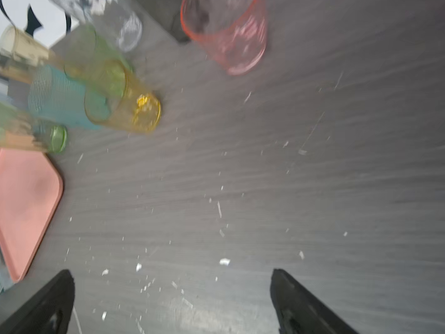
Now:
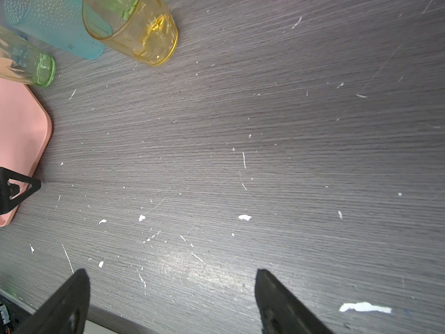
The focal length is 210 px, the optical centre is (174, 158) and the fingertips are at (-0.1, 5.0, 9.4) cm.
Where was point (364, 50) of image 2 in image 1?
[298, 117]
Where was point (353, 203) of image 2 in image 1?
[310, 244]
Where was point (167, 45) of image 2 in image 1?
[153, 117]
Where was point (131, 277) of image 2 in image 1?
[131, 328]
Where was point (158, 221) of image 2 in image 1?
[153, 270]
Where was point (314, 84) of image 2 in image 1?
[266, 143]
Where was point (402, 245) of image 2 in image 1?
[355, 281]
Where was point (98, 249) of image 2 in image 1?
[101, 300]
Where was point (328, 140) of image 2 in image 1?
[283, 189]
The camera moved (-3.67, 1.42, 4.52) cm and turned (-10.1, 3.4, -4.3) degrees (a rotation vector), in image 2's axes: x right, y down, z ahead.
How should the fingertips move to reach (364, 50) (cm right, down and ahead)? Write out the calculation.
Match in image 1: (298, 117)
Lens distortion: small
Corrected for the turn = (298, 117) rotated by (10.1, -3.4, 4.3) degrees = (291, 88)
Shift in x = 291 − 364 = -73 px
Pixels from centre = 291 − 174 = 117 px
Depth = (focal length × move right − pixels from centre × move ahead) / shift = (210 × (-3.67) − 117 × 4.52) / (-73) = (-770.7 − 528.84) / (-73) = -1299.54 / (-73) = 17.8 cm
Right of the camera ≈ 16.2 cm
Down from the camera ≈ -8.6 cm
From the fingertips = (right, down, depth) − fingertips = (16.2, -8.6, 17.8) − (-0.1, 5.0, 9.4) = (16.3, -13.6, 8.4) cm
Between the fingers? no
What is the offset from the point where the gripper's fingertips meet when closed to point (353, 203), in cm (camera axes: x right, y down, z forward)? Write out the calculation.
Match in image 1: (310, 244)
Lens distortion: small
Corrected for the turn = (310, 244) rotated by (10.1, -3.4, 4.3) degrees = (281, 210)
Shift in x = 281 − 353 = -72 px
Pixels from centre = 281 − 174 = 107 px
Depth = (focal length × move right − pixels from centre × move ahead) / shift = (210 × (-3.67) − 107 × 4.52) / (-72) = (-770.7 − 483.64) / (-72) = -1254.34 / (-72) = 17.4 cm
Right of the camera ≈ 14.9 cm
Down from the camera ≈ 3.5 cm
From the fingertips = (right, down, depth) − fingertips = (14.9, 3.5, 17.4) − (-0.1, 5.0, 9.4) = (15.0, -1.5, 8.0) cm
Between the fingers? no
